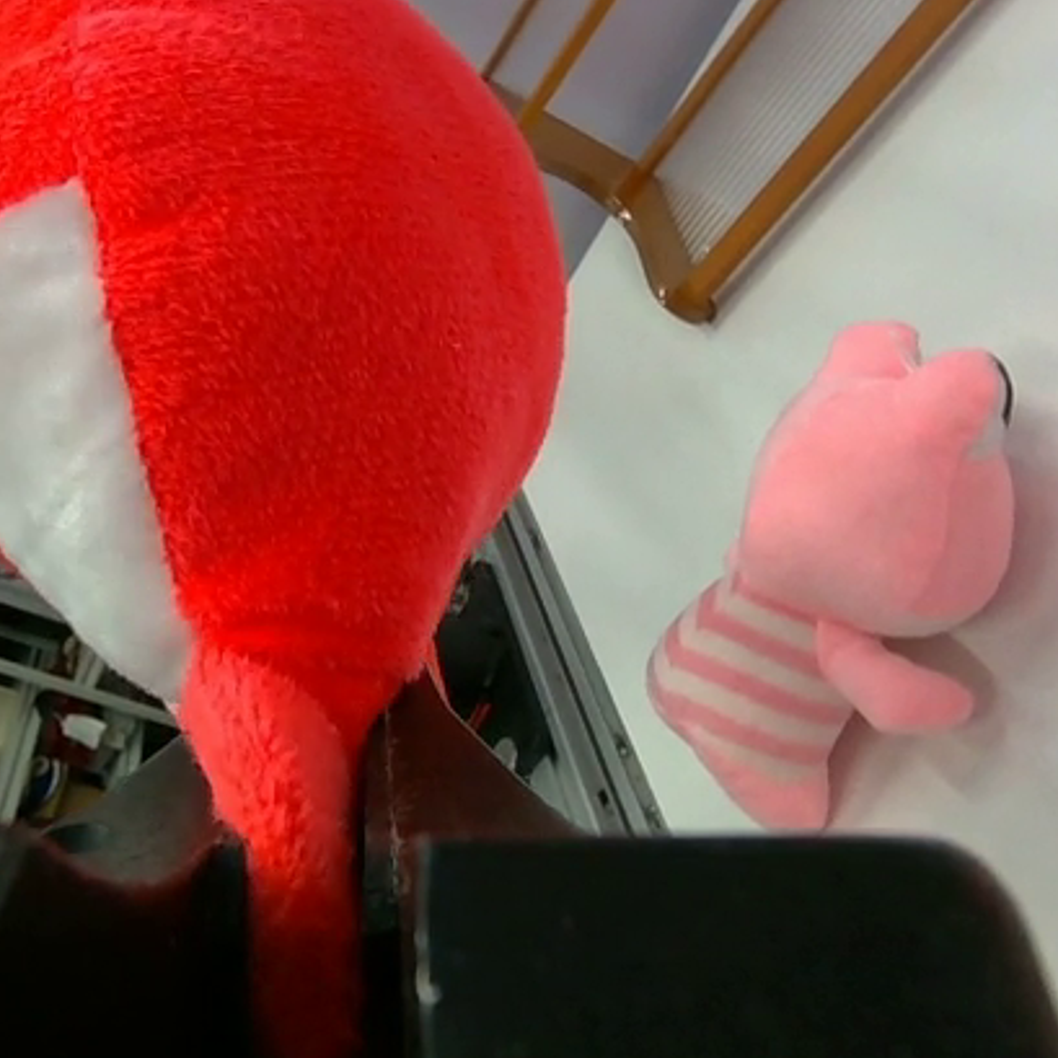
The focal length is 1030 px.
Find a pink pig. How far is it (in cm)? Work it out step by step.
Pixel: (880, 503)
Edge pixels: (745, 808), (985, 355)
Size in pixels = sqrt((985 - 745)^2 + (808 - 355)^2) = 513 px
True size: about 19.1 cm
Distance = focal length * true size / size in pixels = 1030 * 19.1 / 513 = 38.3 cm
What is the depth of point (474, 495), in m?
0.11
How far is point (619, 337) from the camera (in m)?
0.72
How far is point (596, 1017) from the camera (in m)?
0.03
